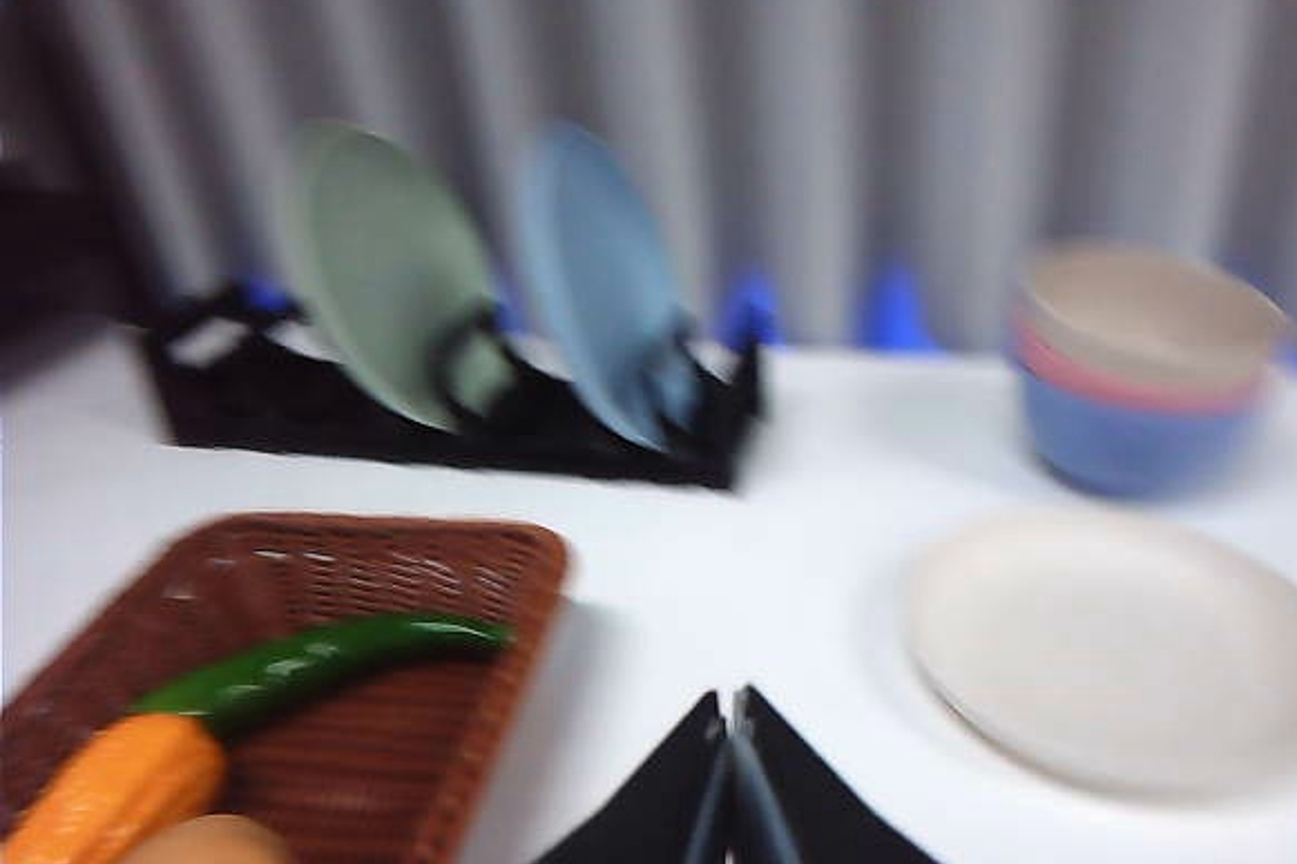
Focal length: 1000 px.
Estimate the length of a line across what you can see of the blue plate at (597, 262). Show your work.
Real size ≈ 18.6 cm
Edges: (545, 139), (664, 437)
Apparent size = √((664 − 545)² + (437 − 139)²) = 321 px
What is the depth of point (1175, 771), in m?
0.40
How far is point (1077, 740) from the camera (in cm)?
44.7
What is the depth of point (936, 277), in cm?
78.4
